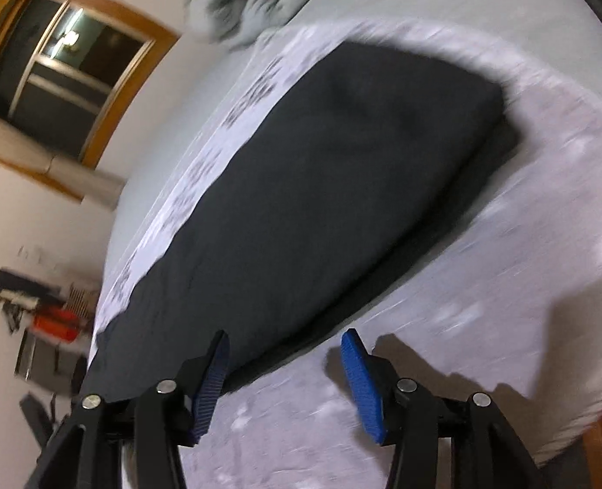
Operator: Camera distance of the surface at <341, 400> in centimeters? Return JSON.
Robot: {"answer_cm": 12}
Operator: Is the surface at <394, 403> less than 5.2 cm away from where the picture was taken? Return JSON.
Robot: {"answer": false}
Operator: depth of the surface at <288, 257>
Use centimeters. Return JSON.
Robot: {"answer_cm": 17}
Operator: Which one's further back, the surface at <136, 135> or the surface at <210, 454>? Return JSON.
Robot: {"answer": "surface at <136, 135>"}
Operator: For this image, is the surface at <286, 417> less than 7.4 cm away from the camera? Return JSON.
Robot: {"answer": false}
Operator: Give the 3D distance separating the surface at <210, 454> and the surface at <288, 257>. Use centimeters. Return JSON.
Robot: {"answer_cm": 19}
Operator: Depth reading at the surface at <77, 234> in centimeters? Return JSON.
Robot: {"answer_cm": 200}
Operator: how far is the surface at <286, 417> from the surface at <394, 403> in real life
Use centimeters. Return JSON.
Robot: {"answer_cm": 10}
